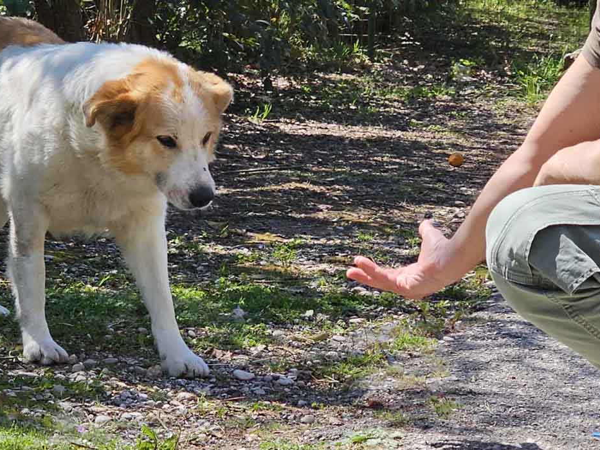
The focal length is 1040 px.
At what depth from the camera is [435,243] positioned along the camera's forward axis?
283 centimetres

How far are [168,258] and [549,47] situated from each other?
31.9ft

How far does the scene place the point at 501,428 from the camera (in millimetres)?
3394

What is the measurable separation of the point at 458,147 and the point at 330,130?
3.81 ft

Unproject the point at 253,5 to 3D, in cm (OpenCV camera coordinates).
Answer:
(-41, -192, 905)

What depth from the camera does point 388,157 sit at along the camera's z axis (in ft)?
27.1

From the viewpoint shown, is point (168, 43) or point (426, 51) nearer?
point (168, 43)

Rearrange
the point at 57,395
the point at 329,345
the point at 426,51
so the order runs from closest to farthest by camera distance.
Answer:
the point at 57,395 → the point at 329,345 → the point at 426,51

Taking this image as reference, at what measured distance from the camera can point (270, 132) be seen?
8.81 m

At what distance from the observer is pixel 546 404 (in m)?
3.61

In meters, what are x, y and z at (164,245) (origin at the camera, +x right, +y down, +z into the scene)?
(-0.56, 0.09, 4.28)

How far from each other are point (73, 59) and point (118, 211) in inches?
25.4

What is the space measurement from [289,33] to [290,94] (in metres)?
0.70

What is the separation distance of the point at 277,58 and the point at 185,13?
3.00 ft

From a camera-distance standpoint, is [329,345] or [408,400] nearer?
[408,400]

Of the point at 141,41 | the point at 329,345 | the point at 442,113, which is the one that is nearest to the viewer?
the point at 329,345

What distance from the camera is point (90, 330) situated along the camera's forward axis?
4397 millimetres

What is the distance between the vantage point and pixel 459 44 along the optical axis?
13827 mm

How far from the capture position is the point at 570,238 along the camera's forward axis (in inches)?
87.2

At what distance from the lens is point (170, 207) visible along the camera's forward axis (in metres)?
6.21

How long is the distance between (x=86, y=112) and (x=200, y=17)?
5165mm

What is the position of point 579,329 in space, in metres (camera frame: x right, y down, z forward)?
(0.64, 0.24, 2.35)

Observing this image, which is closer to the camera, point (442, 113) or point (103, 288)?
point (103, 288)
